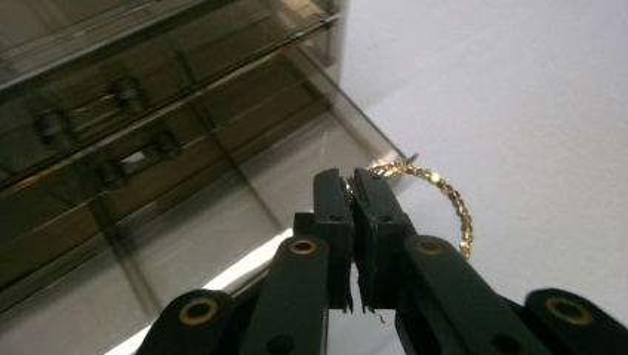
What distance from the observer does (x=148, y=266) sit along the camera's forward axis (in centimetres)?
17.1

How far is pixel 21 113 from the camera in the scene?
0.101 m

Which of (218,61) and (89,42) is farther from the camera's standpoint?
(218,61)

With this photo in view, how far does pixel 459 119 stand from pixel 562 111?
0.074 metres

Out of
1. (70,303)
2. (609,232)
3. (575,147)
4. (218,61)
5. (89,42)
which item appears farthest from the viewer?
(575,147)

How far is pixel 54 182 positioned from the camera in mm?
127

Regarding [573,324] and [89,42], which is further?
[89,42]

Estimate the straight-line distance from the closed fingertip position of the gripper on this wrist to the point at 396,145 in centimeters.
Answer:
10.7

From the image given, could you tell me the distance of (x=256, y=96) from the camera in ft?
0.541

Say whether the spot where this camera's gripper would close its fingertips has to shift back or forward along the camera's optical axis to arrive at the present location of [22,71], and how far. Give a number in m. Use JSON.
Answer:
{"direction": "back", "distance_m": 0.020}

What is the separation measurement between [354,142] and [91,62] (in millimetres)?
144

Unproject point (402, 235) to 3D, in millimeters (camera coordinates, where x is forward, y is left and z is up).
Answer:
(75, -20, -14)

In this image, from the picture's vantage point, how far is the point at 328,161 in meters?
0.201

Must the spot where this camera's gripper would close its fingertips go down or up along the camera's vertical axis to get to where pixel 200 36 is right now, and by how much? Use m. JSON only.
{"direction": "up", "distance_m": 0.061}

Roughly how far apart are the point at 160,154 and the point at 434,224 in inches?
5.87

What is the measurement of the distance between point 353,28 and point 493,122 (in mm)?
127

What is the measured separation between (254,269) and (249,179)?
2.10 inches

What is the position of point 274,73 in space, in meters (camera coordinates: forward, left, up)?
(0.159, 0.020, 0.052)

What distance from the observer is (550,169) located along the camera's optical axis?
0.665 feet

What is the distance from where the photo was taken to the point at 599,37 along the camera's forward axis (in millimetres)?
255

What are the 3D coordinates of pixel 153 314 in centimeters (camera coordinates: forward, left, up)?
(16.1, 8.1, -6.9)

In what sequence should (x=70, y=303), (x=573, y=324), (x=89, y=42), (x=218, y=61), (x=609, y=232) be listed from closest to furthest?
1. (x=573, y=324)
2. (x=89, y=42)
3. (x=218, y=61)
4. (x=70, y=303)
5. (x=609, y=232)

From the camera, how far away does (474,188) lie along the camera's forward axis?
0.196m

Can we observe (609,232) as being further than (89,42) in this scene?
Yes

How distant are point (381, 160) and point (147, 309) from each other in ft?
0.506

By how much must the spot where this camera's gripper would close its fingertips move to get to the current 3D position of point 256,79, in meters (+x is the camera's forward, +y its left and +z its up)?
(0.042, 0.037, 0.055)

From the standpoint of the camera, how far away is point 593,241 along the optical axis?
0.600 feet
